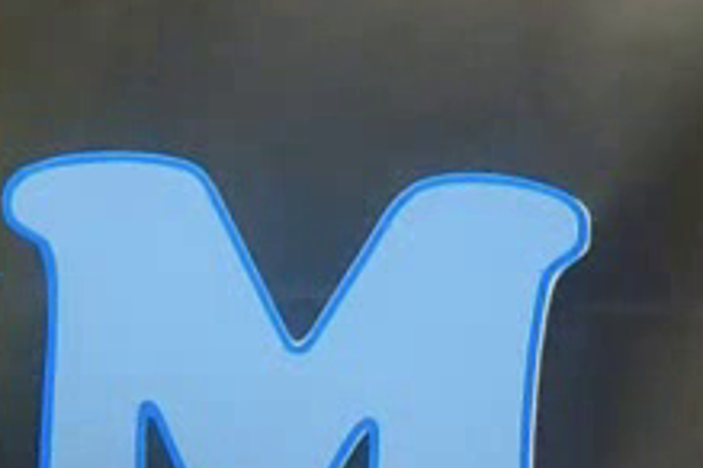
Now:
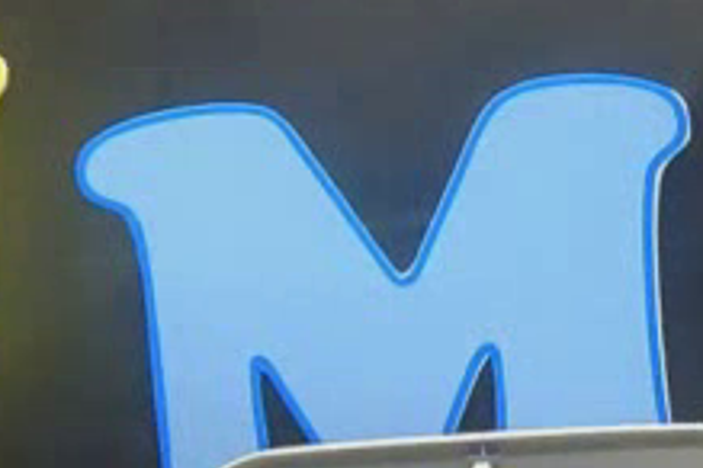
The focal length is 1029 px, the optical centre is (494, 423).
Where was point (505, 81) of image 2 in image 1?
[423, 171]
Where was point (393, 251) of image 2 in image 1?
[291, 319]
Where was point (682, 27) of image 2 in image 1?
[599, 139]
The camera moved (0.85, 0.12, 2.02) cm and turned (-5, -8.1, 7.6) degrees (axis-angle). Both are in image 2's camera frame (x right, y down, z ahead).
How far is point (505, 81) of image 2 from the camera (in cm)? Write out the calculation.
Match in image 1: (423, 171)
Lens distortion: too large to triangulate
Depth by eye ≈ 56.9 cm
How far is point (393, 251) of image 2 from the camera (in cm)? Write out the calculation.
Match in image 1: (291, 319)
Lens distortion: too large to triangulate
Depth by eye ≈ 57.6 cm
